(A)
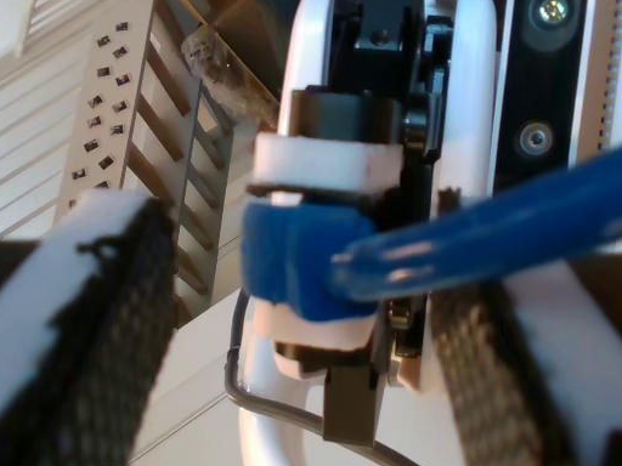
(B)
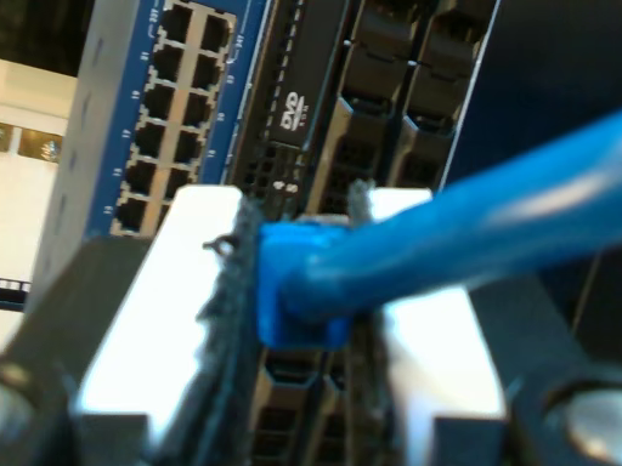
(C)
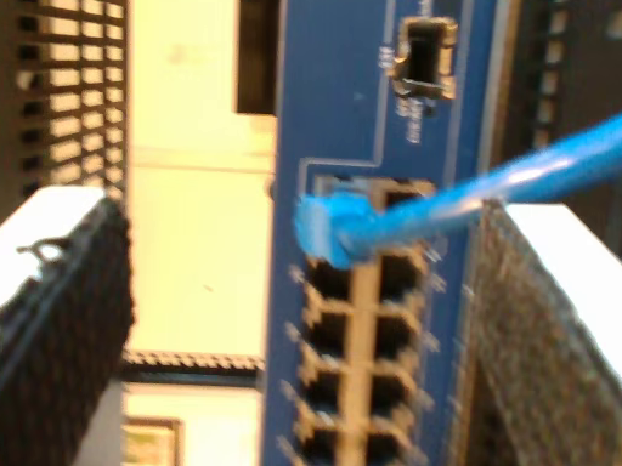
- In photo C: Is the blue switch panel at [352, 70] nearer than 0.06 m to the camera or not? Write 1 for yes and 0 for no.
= 0
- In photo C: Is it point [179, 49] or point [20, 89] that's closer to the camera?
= point [20, 89]
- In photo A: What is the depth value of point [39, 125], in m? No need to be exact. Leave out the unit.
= 4.5
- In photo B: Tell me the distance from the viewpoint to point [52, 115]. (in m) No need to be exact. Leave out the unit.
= 2.5
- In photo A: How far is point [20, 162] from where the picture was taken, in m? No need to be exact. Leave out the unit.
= 4.5
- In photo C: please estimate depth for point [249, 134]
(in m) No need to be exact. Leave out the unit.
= 2.4
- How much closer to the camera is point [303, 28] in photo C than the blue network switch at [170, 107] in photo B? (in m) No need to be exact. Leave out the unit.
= 0.1
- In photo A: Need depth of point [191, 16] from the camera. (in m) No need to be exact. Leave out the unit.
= 4.3
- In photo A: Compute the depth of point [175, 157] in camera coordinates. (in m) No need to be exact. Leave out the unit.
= 5.1
